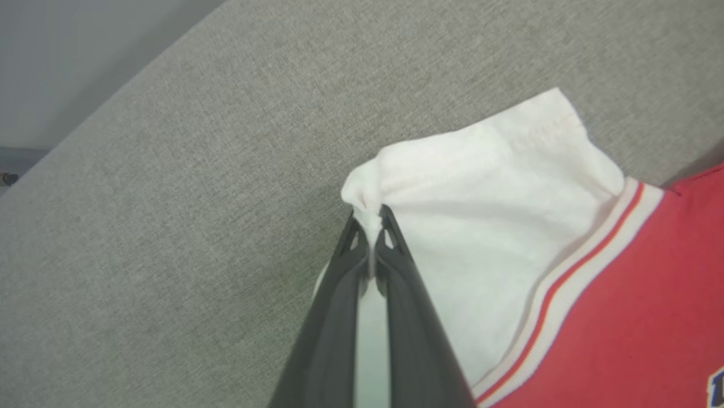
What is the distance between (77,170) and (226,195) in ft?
0.28

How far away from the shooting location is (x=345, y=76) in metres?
0.12

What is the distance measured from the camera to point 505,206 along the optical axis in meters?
0.11

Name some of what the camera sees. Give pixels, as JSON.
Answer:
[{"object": "garment", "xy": [622, 317]}]

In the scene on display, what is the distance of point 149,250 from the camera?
0.12 m

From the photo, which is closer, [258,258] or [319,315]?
[319,315]

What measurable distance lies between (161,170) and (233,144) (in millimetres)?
36

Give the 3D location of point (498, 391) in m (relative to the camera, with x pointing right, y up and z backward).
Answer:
(0.057, -0.082, -0.112)

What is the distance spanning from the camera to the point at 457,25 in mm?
109

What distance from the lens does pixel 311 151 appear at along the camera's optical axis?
0.375ft

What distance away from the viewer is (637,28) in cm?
10.4

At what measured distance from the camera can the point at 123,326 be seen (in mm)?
123

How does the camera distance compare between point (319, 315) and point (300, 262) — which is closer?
point (319, 315)

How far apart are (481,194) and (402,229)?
0.03m

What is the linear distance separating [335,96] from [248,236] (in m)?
0.07

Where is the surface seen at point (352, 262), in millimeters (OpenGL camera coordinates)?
(-3, -20, -80)

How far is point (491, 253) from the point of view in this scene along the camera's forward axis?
0.11 meters
